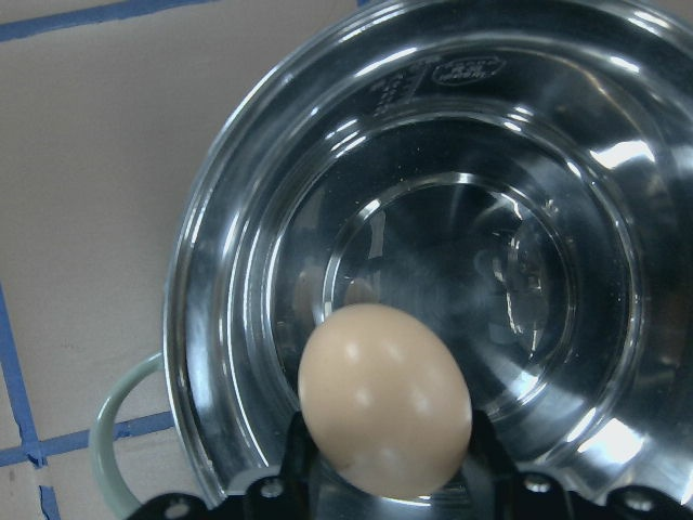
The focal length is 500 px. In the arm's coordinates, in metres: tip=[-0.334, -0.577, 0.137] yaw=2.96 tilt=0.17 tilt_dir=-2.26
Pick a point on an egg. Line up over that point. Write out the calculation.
Egg: at (383, 394)
Going straight down, the gripper lands at: (388, 442)
Error right in the picture ≈ -0.005 m
Error up in the picture ≈ 0.020 m
Picture right, in the arm's axes = (cos(yaw), sin(yaw)) = (cos(2.96), sin(2.96)) = (-0.984, 0.181)
Picture up, in the arm's axes = (-sin(yaw), cos(yaw)) = (-0.181, -0.984)
Move = error right · picture right + error up · picture up = -0.005 · (-0.984, 0.181) + 0.020 · (-0.181, -0.984) = (0.001, -0.021) m
Target = tip + move = (-0.334, -0.577) + (0.001, -0.021) = (-0.333, -0.598) m
Distance to move = √(0.001² + (-0.021)²) = 0.021 m
Lined up before the move (within 0.02 m)? 0.021 ≥ 0.02, so no
